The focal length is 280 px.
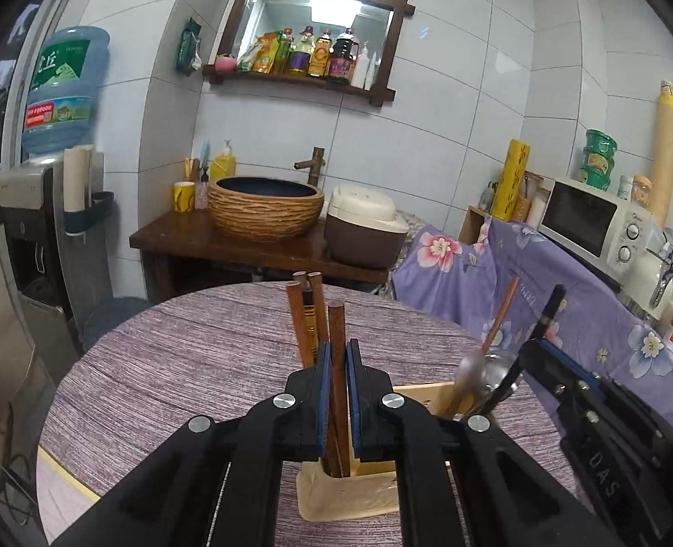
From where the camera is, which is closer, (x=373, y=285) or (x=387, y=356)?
(x=387, y=356)

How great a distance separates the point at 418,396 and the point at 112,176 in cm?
97.1

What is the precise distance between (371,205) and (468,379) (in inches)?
21.78

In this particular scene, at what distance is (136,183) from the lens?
64.4 cm

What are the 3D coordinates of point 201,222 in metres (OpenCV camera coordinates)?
(-0.457, -0.173, 0.839)

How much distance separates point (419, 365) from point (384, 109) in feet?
3.261

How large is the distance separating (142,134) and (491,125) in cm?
140.4

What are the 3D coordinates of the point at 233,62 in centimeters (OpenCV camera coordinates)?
(-39.0, -79.8, 75.8)

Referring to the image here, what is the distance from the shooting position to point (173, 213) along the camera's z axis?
87.2 centimetres

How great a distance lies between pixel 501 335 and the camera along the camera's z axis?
81.3cm

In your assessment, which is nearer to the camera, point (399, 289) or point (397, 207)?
point (399, 289)

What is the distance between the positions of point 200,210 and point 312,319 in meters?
0.979

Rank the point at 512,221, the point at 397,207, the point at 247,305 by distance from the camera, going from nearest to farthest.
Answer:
the point at 247,305 → the point at 512,221 → the point at 397,207

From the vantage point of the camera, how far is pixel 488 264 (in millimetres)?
898

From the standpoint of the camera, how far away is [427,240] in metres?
0.800

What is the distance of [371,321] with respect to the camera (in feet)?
1.734

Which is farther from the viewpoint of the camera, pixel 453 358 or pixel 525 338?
pixel 525 338

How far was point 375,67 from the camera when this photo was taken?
88.0 centimetres

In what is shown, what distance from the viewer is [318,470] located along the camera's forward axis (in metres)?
0.125

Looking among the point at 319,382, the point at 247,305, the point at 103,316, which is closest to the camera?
the point at 319,382

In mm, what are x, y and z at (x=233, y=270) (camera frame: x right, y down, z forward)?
(-417, -13, 1066)

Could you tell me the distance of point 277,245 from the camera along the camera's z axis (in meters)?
0.781

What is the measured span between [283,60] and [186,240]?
2.450 ft
